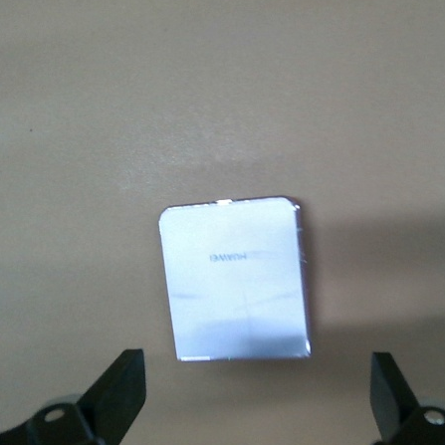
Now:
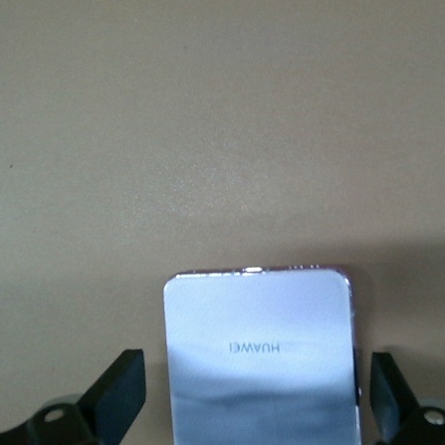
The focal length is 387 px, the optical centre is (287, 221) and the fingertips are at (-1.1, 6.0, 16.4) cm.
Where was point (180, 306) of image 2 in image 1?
[172, 230]
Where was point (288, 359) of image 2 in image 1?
[252, 264]
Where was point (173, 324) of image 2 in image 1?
[168, 243]
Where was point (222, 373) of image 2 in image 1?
[205, 278]
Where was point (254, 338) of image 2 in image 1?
[228, 250]
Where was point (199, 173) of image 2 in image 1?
[182, 131]
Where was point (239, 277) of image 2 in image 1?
[215, 206]
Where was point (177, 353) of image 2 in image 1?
[172, 265]
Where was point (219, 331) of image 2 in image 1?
[202, 247]
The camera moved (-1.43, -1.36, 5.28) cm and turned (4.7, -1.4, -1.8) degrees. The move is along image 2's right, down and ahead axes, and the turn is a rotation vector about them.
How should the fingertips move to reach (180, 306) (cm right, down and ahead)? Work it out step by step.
In image 1: (172, 230)
Lens distortion: small
With the camera's turn undone = (172, 230) rotated by (-4.7, 1.4, 1.8) degrees = (181, 258)
Disparity in y = 258 - 306 = -48 px
Pixels from centre = 258 - 221 = 37 px
Depth = (focal length × move down - pixels from centre × move ahead) / disparity = (387 × (-1.36) - 37 × 5.28) / (-48) = (-526.32 - 195.36) / (-48) = -721.68 / (-48) = 15.0 cm
Right of the camera = (x - centre x) × depth / focal length = (180 - 287) × 15.0 / 387 = -4.1 cm
Down from the camera = (y - centre y) × depth / focal length = (306 - 221) × 15.0 / 387 = 3.3 cm
Offset = (right, down, depth) - fingertips = (-4.1, 3.3, 15.0) - (-1.1, 6.0, 16.4) = (-3.0, -2.7, -1.4) cm
Between the fingers? no
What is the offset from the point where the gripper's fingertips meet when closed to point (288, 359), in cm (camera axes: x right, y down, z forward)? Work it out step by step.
In image 1: (252, 264)
Lens distortion: small
With the camera's turn undone = (252, 264) rotated by (-4.7, 1.4, 1.8) degrees = (259, 295)
Disparity in y = 295 - 359 = -64 px
Pixels from centre = 295 - 221 = 74 px
Depth = (focal length × move down - pixels from centre × move ahead) / disparity = (387 × (-1.36) - 74 × 5.28) / (-64) = (-526.32 - 390.72) / (-64) = -917.04 / (-64) = 14.3 cm
Right of the camera = (x - centre x) × depth / focal length = (288 - 287) × 14.3 / 387 = 0.0 cm
Down from the camera = (y - centre y) × depth / focal length = (359 - 221) × 14.3 / 387 = 5.1 cm
Offset = (right, down, depth) - fingertips = (0.0, 5.1, 14.3) - (-1.1, 6.0, 16.4) = (1.1, -0.9, -2.1) cm
Between the fingers? maybe
